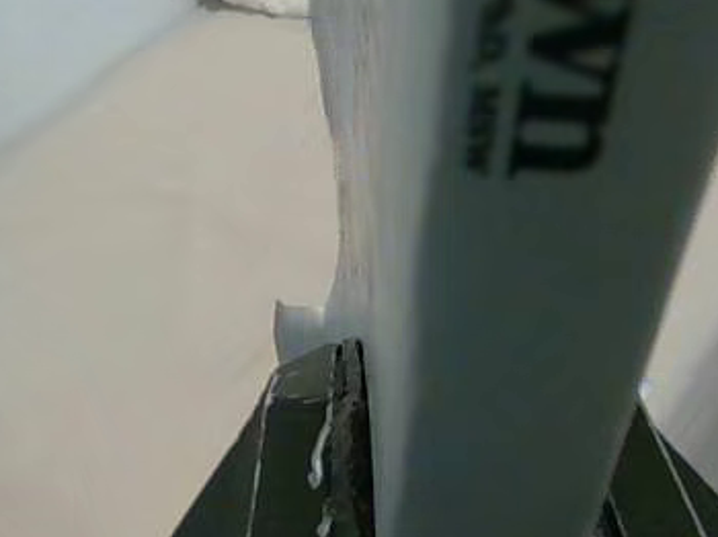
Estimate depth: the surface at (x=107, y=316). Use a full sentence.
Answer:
Relative to the camera, the surface at (x=107, y=316) sits at a depth of 74.2 cm.
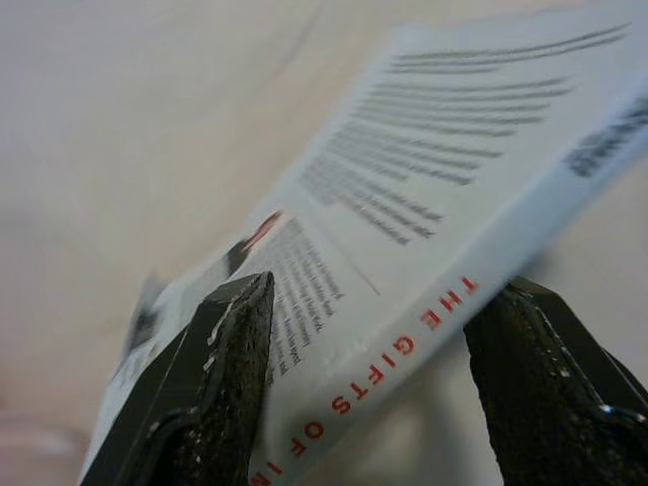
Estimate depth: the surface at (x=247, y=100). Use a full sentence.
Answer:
Relative to the camera, the surface at (x=247, y=100) sits at a depth of 23.7 cm.
